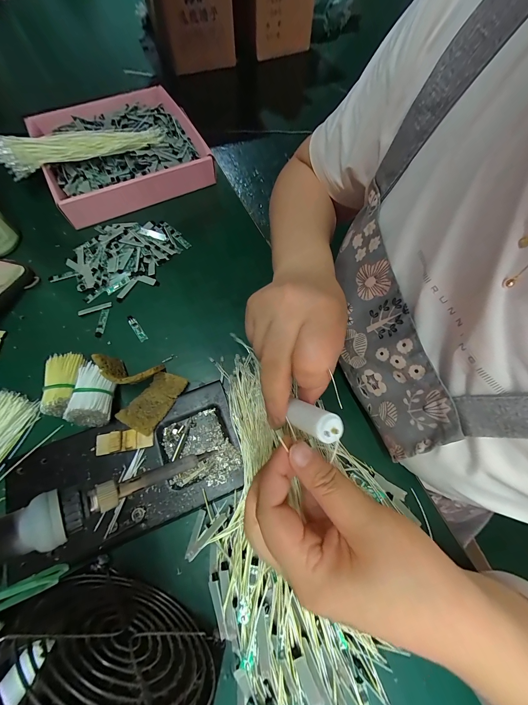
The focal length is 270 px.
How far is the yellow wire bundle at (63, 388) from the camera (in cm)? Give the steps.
Opposite edges: (69, 352), (44, 414)
Physical size: about 6.6 cm
Size in pixels = sqrt((69 - 44)^2 + (414 - 352)^2) = 67 px
Depth = focal length * physical size / size in pixels = 270 * 6.6 / 67 = 26.6 cm
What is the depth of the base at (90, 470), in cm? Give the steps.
Opposite edges: (7, 563), (240, 474)
Physical size: about 22.2 cm
Size in pixels = sqrt((240 - 7)^2 + (563 - 474)^2) = 249 px
Depth = focal length * physical size / size in pixels = 270 * 22.2 / 249 = 24.1 cm
